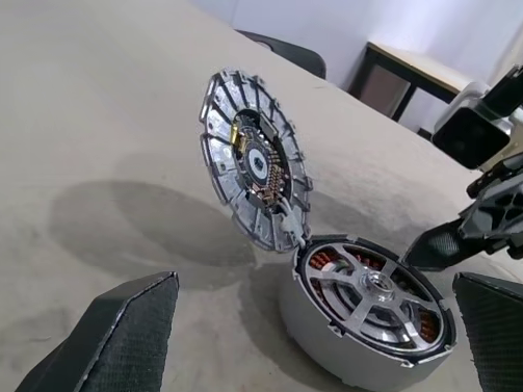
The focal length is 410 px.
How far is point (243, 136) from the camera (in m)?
0.189
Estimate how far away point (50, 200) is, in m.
0.211
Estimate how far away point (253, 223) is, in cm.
17.4
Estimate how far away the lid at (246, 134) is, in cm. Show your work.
Real size: about 8.6 cm
Edges: (226, 70), (283, 252)
Apparent size = sqrt((283 - 226)^2 + (252 - 70)^2) = 191 px
Distance from the camera = focal length * real size / apparent size = 410 * 8.6 / 191 = 18.5 cm
